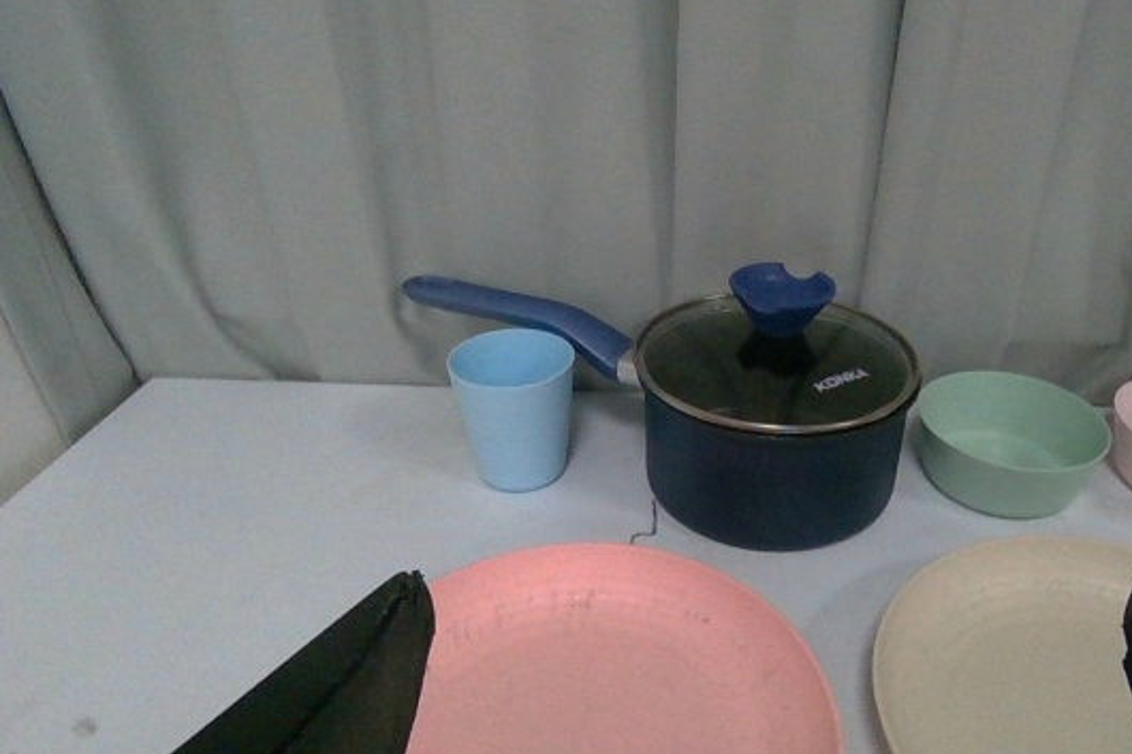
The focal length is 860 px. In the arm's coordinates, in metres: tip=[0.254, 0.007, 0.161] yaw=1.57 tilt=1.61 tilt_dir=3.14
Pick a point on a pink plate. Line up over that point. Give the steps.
Pink plate: at (607, 720)
Spot straight below the gripper: below the image
Gap right in the image: about -0.033 m
Gap up in the image: about 0.199 m
Image right, in the arm's axes = (cos(yaw), sin(yaw)) = (cos(1.57), sin(1.57)) = (0.001, 1.000)
Image up, in the arm's axes = (-sin(yaw), cos(yaw)) = (-1.000, 0.001)
Move = gap right * image right + gap up * image up = -0.033 * (0.001, 1.000) + 0.199 * (-1.000, 0.001) = (-0.199, -0.033) m
Target = tip + move = (0.254, 0.007) + (-0.199, -0.033) = (0.055, -0.026) m
Length of the move = sqrt((-0.199)^2 + (-0.033)^2) = 0.202 m
Lined up to begin with (within 0.02 m)? 0.202 >= 0.02, so no
